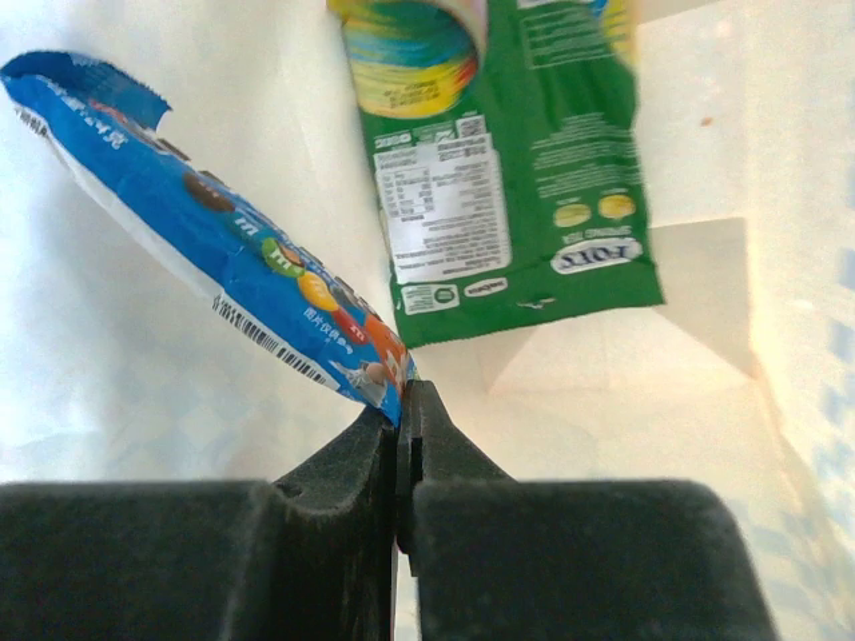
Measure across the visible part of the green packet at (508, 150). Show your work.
Physical span ≈ 12.1 cm
Endpoints: (372, 173), (633, 130)
Span in the image = √((633 - 372)² + (173 - 130)²) = 265 px
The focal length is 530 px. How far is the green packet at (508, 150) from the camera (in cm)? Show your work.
Depth = focal length · physical span / span in the image = 530 · 12.1 / 265 = 24.2 cm
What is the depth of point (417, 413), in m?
0.112
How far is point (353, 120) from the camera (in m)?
0.241
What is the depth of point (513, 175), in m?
0.243
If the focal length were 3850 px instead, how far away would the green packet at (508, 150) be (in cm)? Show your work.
Depth = focal length · physical span / span in the image = 3850 · 12.1 / 265 = 175.8 cm
